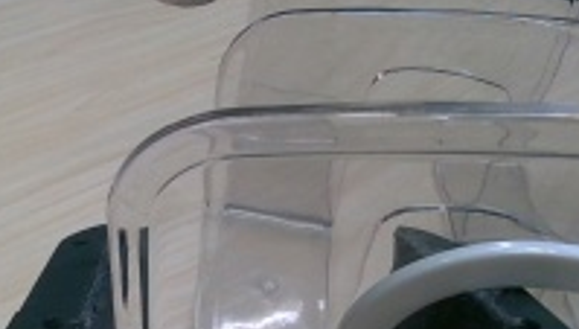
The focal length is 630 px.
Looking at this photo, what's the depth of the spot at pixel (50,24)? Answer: 0.429 m
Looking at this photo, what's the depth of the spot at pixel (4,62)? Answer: 0.378 m
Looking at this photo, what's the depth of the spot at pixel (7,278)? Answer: 0.234 m
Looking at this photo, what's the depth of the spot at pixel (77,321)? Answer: 0.070 m
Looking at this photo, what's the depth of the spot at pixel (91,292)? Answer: 0.078 m
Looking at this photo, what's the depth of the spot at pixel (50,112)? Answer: 0.337 m
